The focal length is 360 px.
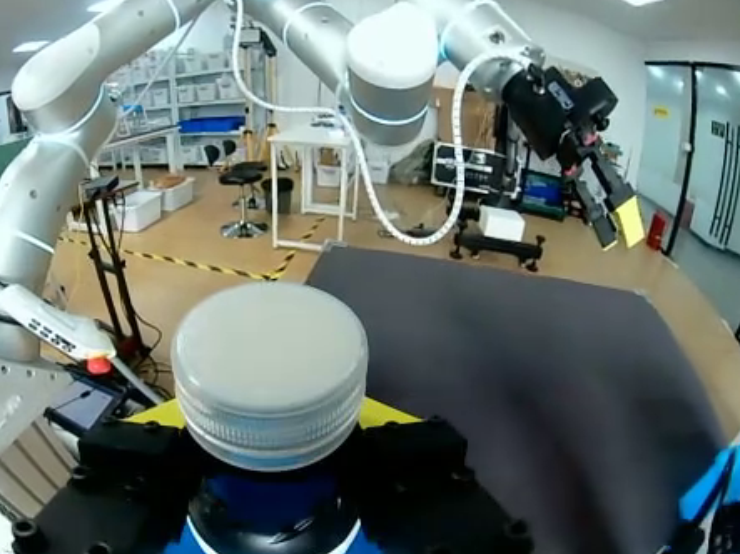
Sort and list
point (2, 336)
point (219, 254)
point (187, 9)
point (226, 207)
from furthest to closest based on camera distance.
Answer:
point (226, 207) → point (219, 254) → point (187, 9) → point (2, 336)

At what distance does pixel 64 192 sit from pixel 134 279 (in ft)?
5.707

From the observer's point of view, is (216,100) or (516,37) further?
(216,100)

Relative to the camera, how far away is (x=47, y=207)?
29.0 centimetres

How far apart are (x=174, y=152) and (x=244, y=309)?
3782 millimetres

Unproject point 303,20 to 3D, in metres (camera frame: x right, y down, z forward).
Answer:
(-0.073, -0.363, 0.399)

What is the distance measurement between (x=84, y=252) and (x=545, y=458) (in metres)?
2.817

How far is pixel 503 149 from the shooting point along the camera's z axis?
7.403 ft

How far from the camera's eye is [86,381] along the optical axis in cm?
67.9

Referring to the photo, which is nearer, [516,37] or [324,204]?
[516,37]

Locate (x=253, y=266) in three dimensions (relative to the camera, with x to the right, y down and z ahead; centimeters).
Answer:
(-69.4, -6.5, 202.8)

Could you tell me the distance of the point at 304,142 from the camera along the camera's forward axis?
6.689ft

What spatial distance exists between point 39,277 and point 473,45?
570mm

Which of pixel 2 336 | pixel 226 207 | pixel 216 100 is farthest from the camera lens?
pixel 216 100

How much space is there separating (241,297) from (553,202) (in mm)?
4381

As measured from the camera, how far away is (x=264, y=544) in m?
0.074

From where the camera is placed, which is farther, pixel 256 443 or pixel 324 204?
pixel 324 204

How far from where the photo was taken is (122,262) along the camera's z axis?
3.435 feet

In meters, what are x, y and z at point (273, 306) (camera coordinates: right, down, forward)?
(-0.022, 0.007, 0.080)

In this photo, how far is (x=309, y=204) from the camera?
289.9 cm

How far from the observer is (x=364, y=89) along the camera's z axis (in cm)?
33.8

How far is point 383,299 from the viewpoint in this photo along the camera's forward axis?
19.11 inches

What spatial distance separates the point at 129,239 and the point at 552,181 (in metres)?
4.294
